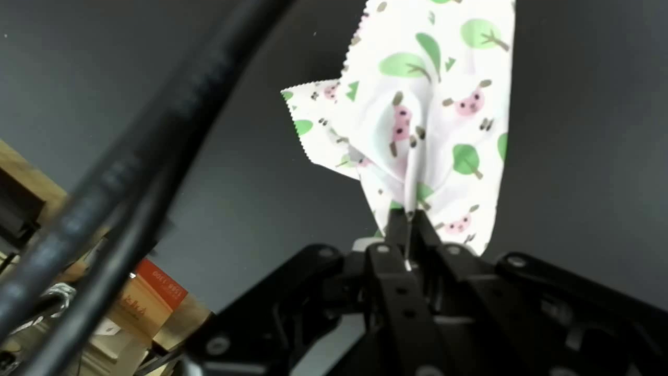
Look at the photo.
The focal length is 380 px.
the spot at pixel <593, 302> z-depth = 101 millimeters
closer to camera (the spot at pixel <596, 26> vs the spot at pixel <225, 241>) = the spot at pixel <596, 26>
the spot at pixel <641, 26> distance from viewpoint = 218 millimeters
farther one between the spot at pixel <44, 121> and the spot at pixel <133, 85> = the spot at pixel <44, 121>
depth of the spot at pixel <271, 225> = 379 millimeters
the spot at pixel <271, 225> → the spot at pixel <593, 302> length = 308 millimeters
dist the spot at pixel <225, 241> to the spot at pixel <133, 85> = 174 millimeters
